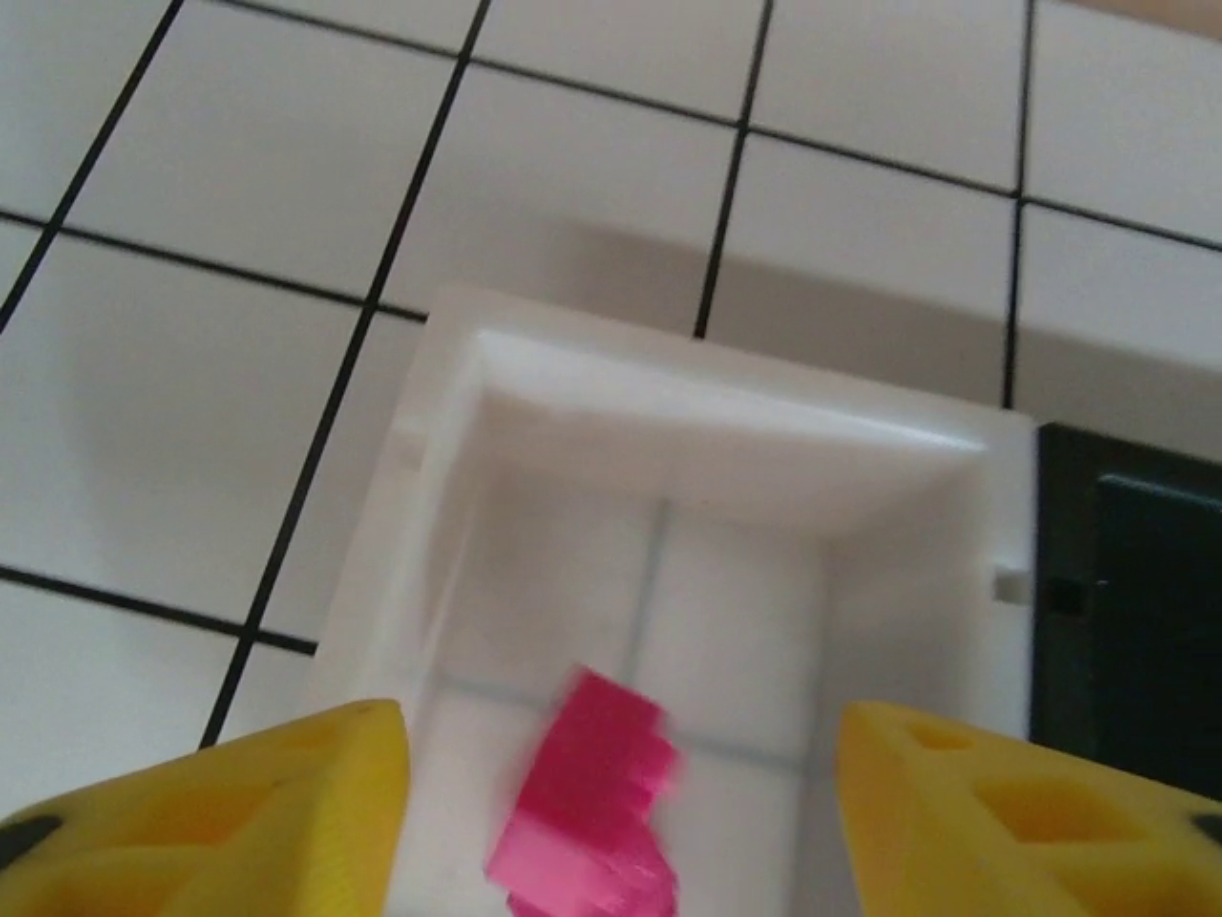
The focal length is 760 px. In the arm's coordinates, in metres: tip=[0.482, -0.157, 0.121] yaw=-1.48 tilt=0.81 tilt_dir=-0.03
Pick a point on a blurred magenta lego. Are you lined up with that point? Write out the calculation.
Blurred magenta lego: at (589, 803)
Going straight down, the gripper lands at: (570, 735)
Offset right in the picture ~ 0.004 m
Offset up in the picture ~ -0.013 m
Picture right, in the arm's axes = (cos(yaw), sin(yaw)) = (cos(-1.48), sin(-1.48)) = (0.091, -0.996)
Picture up, in the arm's axes = (-sin(yaw), cos(yaw)) = (0.996, 0.091)
Move = offset right * picture right + offset up * picture up = 0.004 * (0.091, -0.996) + (-0.013) * (0.996, 0.091) = (-0.013, -0.005) m
New position = tip + move = (0.482, -0.157) + (-0.013, -0.005) = (0.469, -0.162) m
Length of the move = sqrt((-0.013)**2 + (-0.005)**2) = 0.014 m
Lined up (within 0.02 m)? 0.014 < 0.02, so yes
